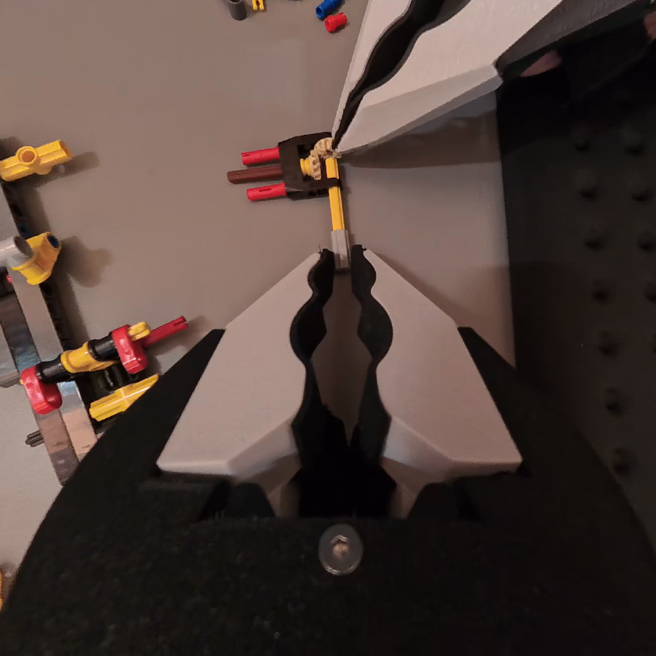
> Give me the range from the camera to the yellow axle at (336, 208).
Somewhere near 14.5 centimeters.
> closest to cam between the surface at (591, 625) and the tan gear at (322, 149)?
Pretty sure it's the surface at (591, 625).
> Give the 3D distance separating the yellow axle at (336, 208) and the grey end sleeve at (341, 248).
1.7 centimeters or so.
